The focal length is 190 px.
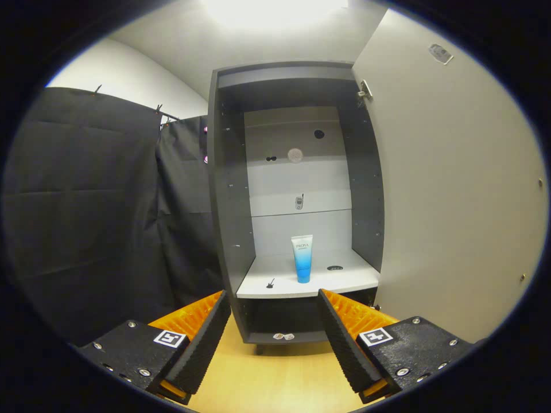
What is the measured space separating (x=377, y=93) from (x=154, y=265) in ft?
3.919

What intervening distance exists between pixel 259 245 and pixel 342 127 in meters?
0.573

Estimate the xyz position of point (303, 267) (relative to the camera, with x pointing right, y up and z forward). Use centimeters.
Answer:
(6.5, -16.2, 41.6)

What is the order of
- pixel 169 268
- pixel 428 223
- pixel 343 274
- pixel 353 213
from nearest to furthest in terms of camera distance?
pixel 428 223
pixel 343 274
pixel 353 213
pixel 169 268

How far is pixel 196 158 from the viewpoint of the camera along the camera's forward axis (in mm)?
1072

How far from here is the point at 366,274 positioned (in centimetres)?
40.7

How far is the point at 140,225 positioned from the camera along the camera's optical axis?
0.806 meters

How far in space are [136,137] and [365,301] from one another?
1.411 m

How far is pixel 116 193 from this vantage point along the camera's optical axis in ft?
2.280

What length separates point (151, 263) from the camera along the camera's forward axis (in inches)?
31.74

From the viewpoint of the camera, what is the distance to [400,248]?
0.286 m

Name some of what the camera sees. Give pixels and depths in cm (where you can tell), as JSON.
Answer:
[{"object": "wooden floor", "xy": [272, 373]}, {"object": "door", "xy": [456, 189]}, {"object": "shelf", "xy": [309, 288], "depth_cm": 38.6}, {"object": "pale back panel", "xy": [298, 183], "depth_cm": 63.2}, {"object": "tube", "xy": [301, 258], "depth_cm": 41.5}, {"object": "cabinet", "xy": [232, 189], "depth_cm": 44.2}]

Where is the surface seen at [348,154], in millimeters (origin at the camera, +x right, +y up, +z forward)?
(248, 205, 587)

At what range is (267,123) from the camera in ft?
2.085

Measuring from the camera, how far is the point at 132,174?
2.670ft

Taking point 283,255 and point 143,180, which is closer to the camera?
point 283,255

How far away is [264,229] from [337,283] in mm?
327
